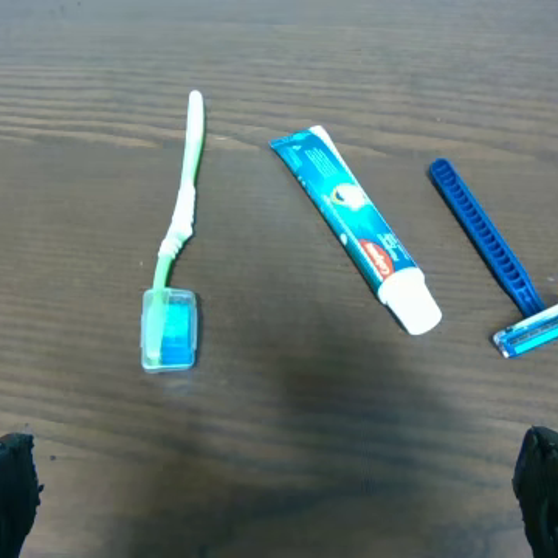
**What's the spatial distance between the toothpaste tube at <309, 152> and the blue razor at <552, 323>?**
14.3 centimeters

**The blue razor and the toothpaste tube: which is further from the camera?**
the toothpaste tube

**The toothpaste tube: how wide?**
2.2 centimeters

